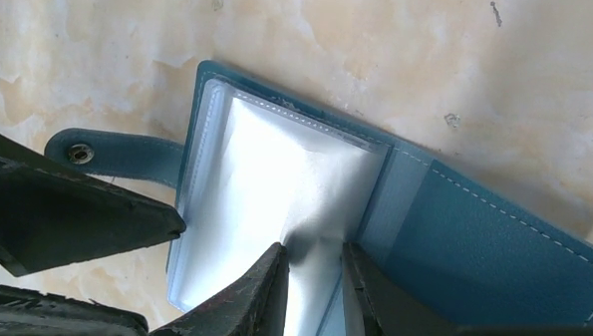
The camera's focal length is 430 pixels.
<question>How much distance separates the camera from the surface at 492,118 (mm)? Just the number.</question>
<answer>120</answer>
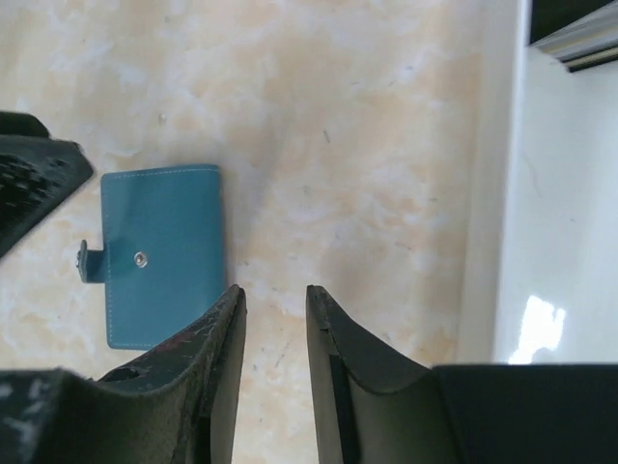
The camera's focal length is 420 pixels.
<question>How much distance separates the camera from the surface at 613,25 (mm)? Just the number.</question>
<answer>167</answer>
